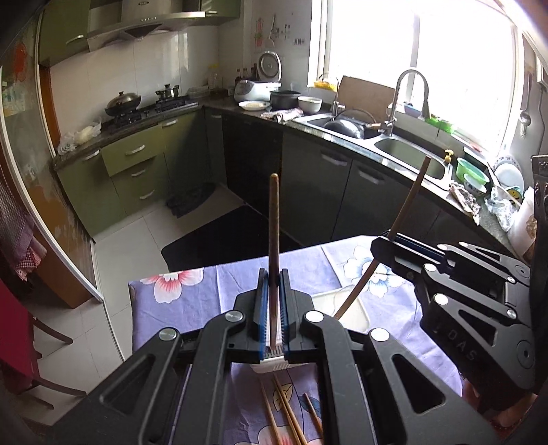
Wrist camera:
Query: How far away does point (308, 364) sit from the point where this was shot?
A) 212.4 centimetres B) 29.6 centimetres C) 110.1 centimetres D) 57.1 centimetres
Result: B
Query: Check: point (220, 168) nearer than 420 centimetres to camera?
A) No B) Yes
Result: B
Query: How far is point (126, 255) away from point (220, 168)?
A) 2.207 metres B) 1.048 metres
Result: B
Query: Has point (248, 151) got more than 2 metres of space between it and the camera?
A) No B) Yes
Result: A
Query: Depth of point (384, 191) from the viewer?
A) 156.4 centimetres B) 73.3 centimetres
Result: B
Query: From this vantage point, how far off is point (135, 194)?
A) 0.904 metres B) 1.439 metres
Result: B
